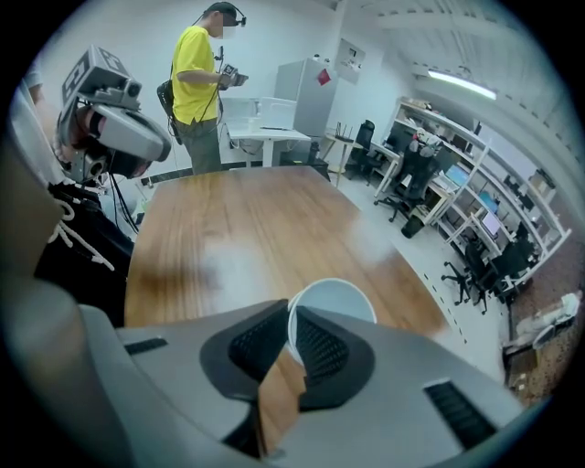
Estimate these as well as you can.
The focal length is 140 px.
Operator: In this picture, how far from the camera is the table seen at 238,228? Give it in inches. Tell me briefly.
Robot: The table seen at 238,228 has a depth from the camera of 11.0 inches.
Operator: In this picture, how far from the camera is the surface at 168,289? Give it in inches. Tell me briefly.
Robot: The surface at 168,289 has a depth from the camera of 6.7 inches.
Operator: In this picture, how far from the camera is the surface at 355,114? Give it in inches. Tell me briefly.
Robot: The surface at 355,114 has a depth from the camera of 68.0 inches.
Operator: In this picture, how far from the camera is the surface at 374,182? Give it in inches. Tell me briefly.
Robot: The surface at 374,182 has a depth from the camera of 101.1 inches.
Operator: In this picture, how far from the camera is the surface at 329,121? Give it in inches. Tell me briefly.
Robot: The surface at 329,121 has a depth from the camera of 66.7 inches.
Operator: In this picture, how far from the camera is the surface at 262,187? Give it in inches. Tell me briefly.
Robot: The surface at 262,187 has a depth from the camera of 15.7 inches.
